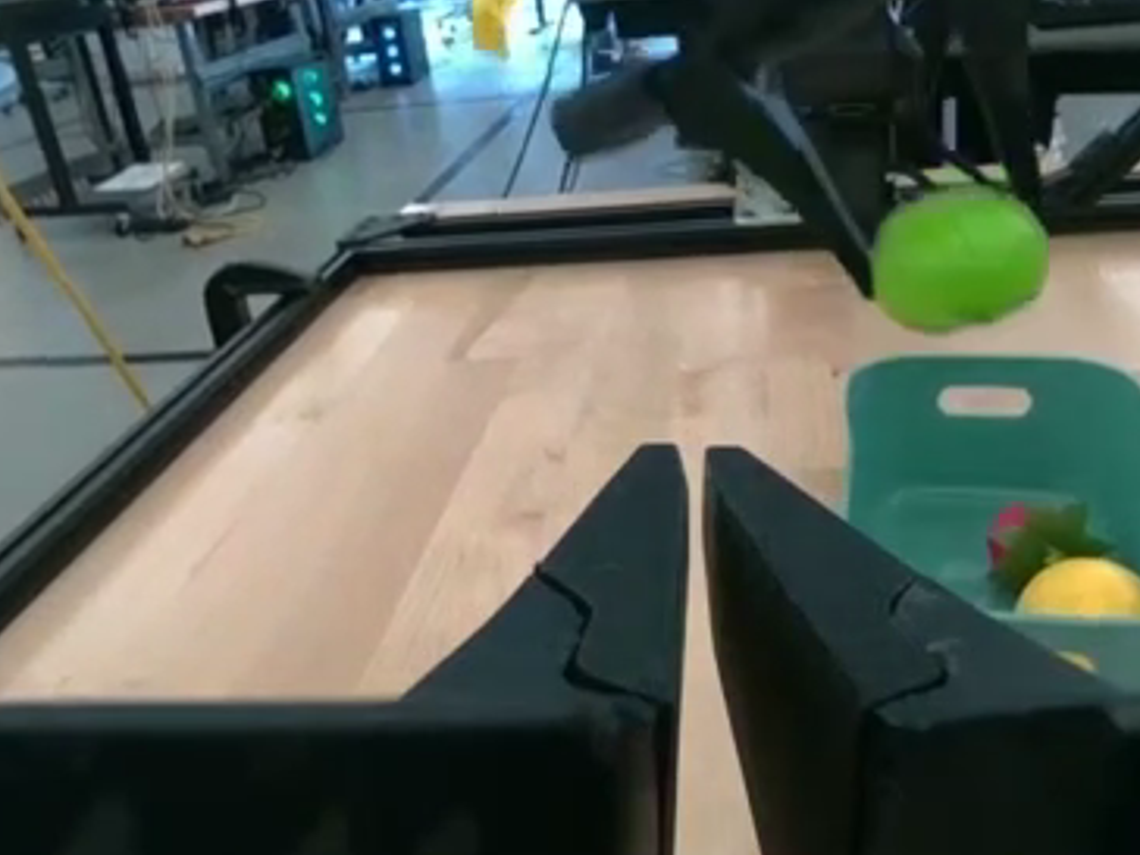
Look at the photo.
Q1. If arms enter from the left and right edges of the photo and the nearer arm always does the grasp, should the right arm take the yellow lemon at column 1088, row 590?
A1. Yes.

Q2. Suppose the ball at column 963, row 248 gets bumped leftward in the photo. Does that move it toward the centre?
A2. Yes.

Q3. Would pulling the yellow lemon at column 1088, row 590 to the left bring it closer to the centre of the photo?
A3. Yes.

